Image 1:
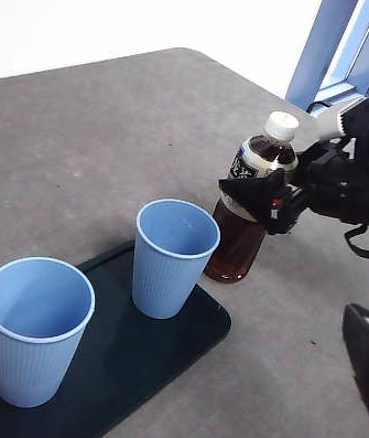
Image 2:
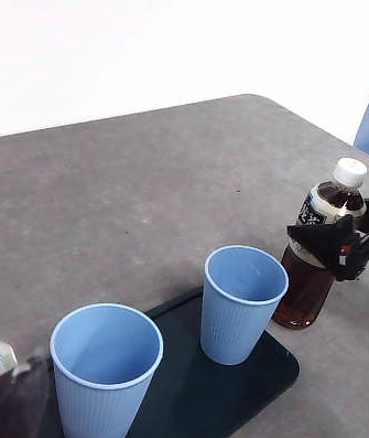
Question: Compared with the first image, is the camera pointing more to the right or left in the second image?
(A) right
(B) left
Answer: (B)

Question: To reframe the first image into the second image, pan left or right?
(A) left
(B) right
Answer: (A)

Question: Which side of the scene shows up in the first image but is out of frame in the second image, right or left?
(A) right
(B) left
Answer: (A)

